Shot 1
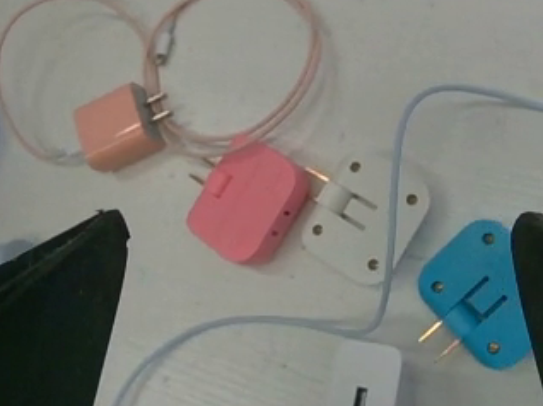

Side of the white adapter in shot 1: right.
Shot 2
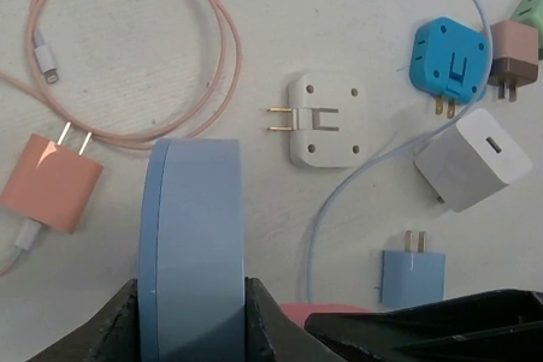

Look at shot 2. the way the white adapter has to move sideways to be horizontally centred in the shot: left.
